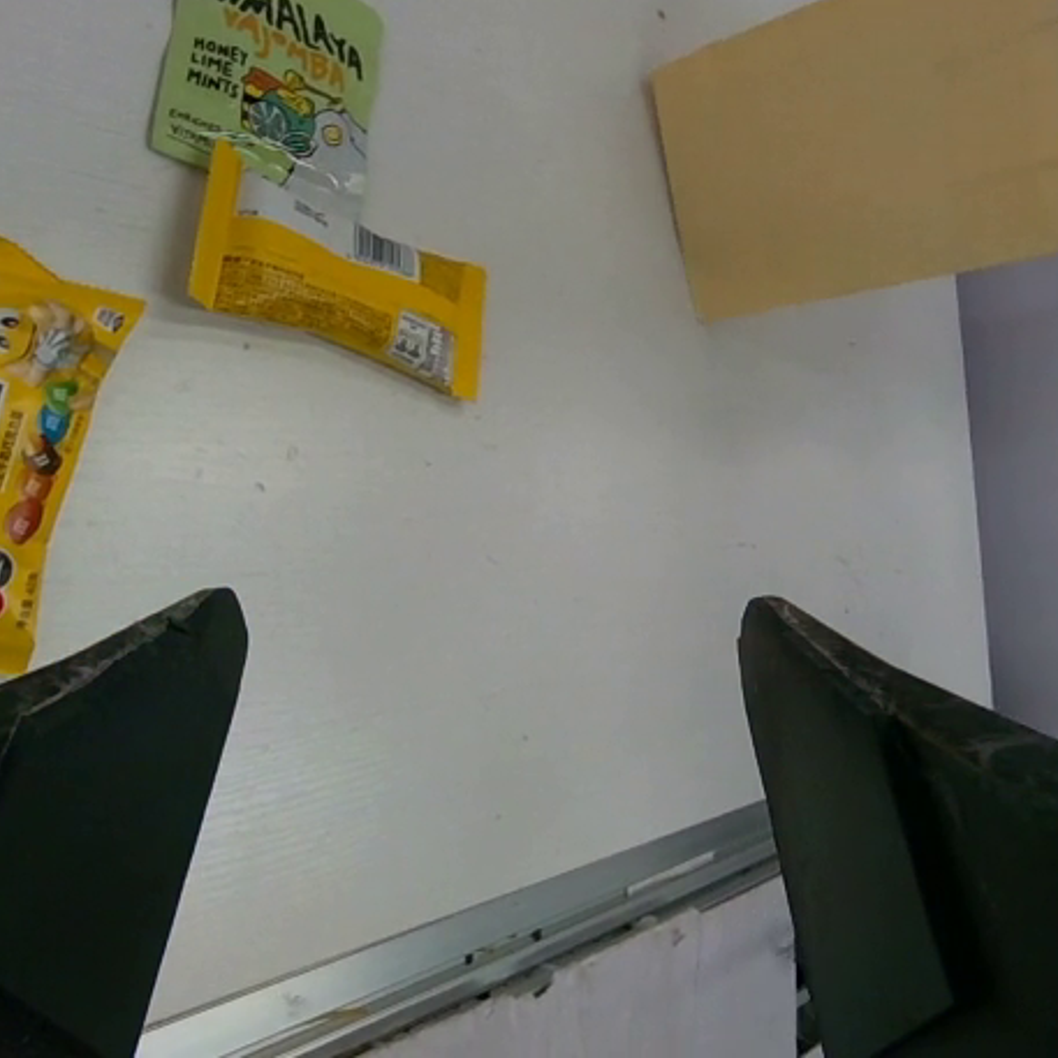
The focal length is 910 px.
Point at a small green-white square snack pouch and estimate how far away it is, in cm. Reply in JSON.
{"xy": [272, 49], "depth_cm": 36.7}
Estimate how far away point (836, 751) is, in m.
0.103
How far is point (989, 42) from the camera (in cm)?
40.0
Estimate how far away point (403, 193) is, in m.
0.413
